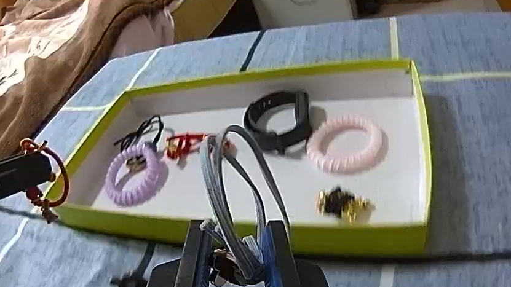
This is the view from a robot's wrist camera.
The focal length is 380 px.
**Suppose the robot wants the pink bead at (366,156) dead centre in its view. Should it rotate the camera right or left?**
Right

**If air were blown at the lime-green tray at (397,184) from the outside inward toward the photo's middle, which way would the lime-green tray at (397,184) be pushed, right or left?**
Left

